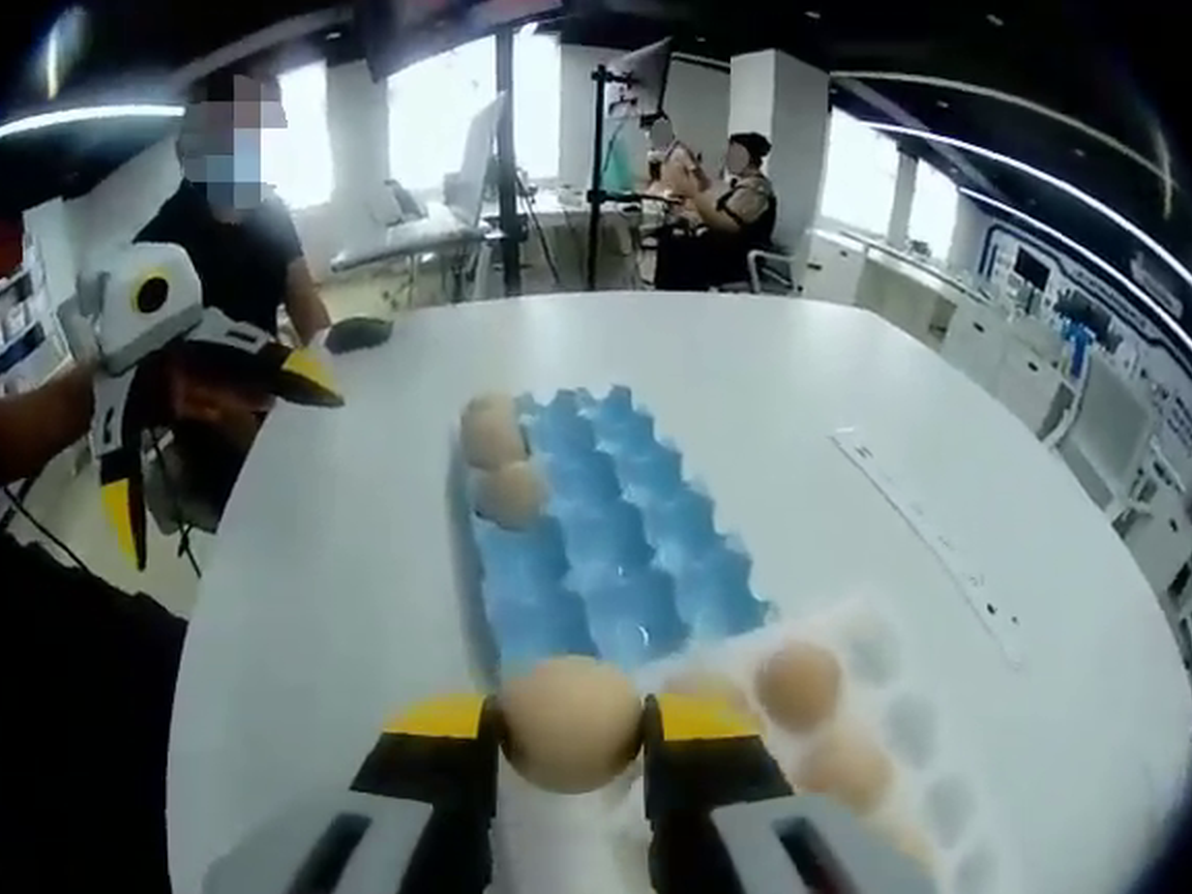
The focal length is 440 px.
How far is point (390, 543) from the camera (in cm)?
27.7
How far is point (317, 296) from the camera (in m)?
0.72
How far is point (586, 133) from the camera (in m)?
3.25
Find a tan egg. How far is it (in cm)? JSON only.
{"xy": [572, 714], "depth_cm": 9.3}
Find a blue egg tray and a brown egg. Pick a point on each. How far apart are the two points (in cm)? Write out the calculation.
Blue egg tray: at (628, 572), depth ~ 22.9 cm
Brown egg: at (512, 493), depth ~ 24.2 cm
Difference across the image ~ 7.6 cm
Depth difference = 24.2 - 22.9 = 1.3 cm
Distance = sqrt(difference across the image**2 + depth difference**2) = sqrt(7.6**2 + 1.3**2) = 7.7 cm
